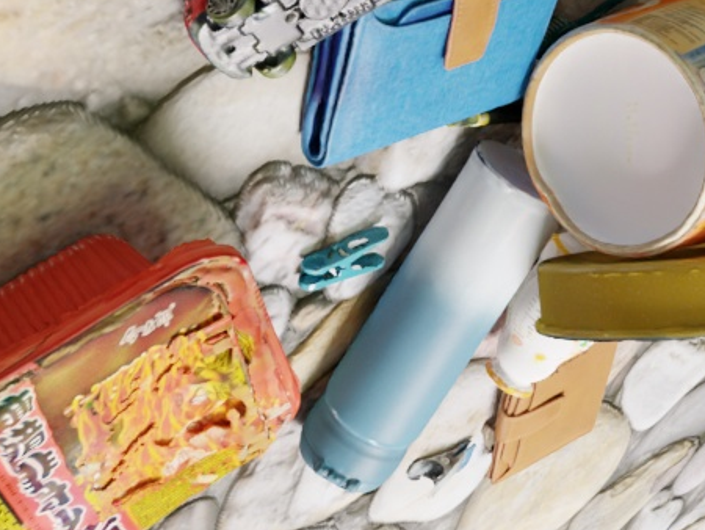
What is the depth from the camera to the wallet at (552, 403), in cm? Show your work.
Opposite edges: (615, 344), (492, 481)
Actual span across the line of sight ≈ 13.0 cm
Span in pixels = √((615 - 492)² + (481 - 344)²) = 184 px
Focal length ≈ 1440 px
Depth = focal length × actual span / span in pixels = 1440 × 13.0 / 184 = 101.7 cm
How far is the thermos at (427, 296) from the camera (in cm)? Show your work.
Opposite edges: (520, 152), (314, 474)
Actual span across the line of sight ≈ 21.7 cm
Span in pixels = √((520 - 314)² + (474 - 152)²) = 382 px
Depth = focal length × actual span / span in pixels = 1440 × 21.7 / 382 = 81.8 cm
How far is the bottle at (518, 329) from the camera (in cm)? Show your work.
Opposite edges: (583, 252), (498, 386)
Actual span across the line of sight ≈ 10.0 cm
Span in pixels = √((583 - 498)² + (386 - 252)²) = 159 px
Depth = focal length × actual span / span in pixels = 1440 × 10.0 / 159 = 90.6 cm
